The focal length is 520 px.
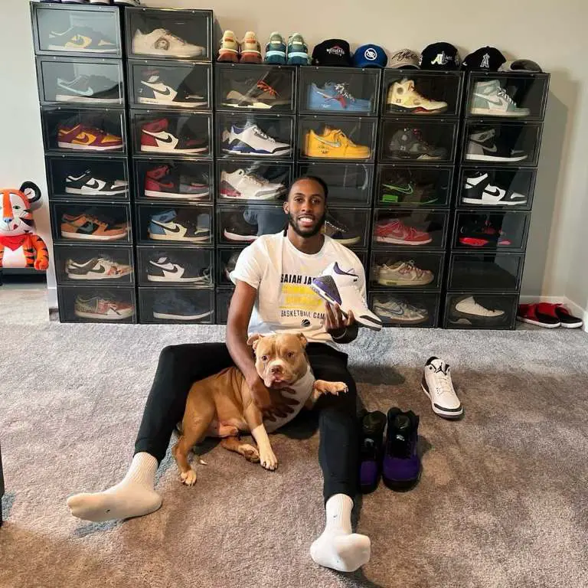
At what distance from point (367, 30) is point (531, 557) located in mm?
2583

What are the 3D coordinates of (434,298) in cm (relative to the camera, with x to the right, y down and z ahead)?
(80, 2, 298)

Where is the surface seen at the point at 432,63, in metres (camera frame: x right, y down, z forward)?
(0.72, -1.18, 2.69)

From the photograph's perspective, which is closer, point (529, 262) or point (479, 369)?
point (479, 369)

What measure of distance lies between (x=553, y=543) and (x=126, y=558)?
1.07 meters

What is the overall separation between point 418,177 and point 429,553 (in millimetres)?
2063

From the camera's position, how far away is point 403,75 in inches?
106

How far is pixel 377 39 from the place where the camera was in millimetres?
2834

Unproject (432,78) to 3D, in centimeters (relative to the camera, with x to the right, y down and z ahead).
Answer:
(72, -112, 271)

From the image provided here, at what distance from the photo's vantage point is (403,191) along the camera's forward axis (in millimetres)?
2842

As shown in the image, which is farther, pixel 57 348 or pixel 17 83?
pixel 17 83

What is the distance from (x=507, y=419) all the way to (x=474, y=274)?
4.02 feet

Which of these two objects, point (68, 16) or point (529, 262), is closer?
point (68, 16)

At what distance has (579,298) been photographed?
3.10 metres

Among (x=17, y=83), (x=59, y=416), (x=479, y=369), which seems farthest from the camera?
(x=17, y=83)

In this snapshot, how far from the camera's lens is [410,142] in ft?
9.14

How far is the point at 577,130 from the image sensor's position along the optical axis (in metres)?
3.01

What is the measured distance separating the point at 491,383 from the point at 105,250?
2075mm

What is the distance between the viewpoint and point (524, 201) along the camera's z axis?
285 cm

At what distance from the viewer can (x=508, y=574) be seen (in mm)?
1236

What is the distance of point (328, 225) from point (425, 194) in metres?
0.56

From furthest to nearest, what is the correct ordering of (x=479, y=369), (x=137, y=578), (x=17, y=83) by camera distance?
(x=17, y=83) → (x=479, y=369) → (x=137, y=578)

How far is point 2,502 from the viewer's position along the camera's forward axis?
1.42m
